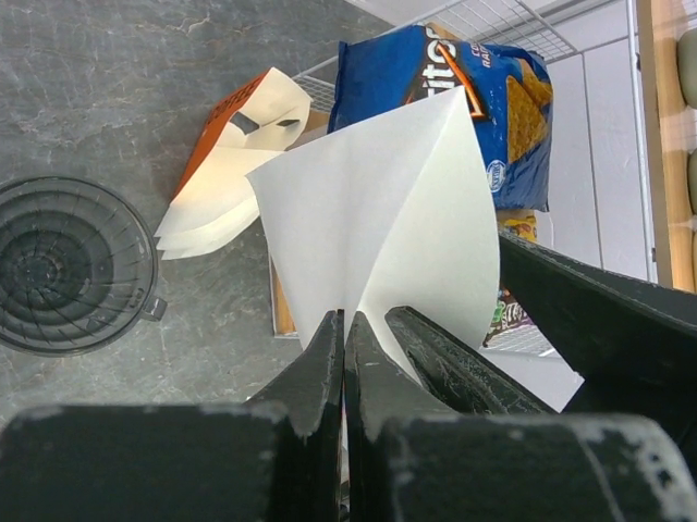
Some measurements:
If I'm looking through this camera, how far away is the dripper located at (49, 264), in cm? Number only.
32.5
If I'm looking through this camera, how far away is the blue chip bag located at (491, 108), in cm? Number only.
41.5
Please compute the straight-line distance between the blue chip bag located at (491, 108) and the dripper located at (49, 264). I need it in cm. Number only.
37.3
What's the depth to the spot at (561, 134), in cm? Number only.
52.5
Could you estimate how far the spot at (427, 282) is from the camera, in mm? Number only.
153
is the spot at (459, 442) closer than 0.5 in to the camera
No
